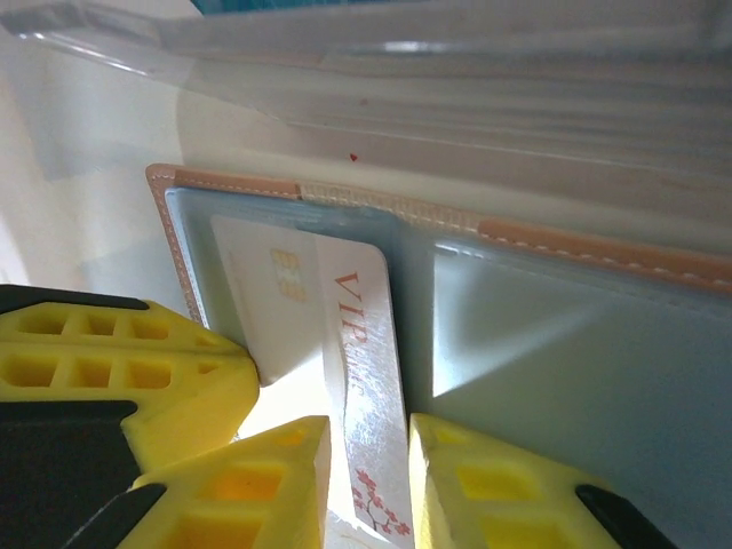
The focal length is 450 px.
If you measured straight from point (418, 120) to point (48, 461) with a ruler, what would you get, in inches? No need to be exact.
4
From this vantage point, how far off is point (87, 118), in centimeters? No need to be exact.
16
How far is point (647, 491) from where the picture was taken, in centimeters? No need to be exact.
7
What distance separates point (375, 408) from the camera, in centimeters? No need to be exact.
10
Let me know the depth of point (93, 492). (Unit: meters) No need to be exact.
0.10
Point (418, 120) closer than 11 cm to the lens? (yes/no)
yes
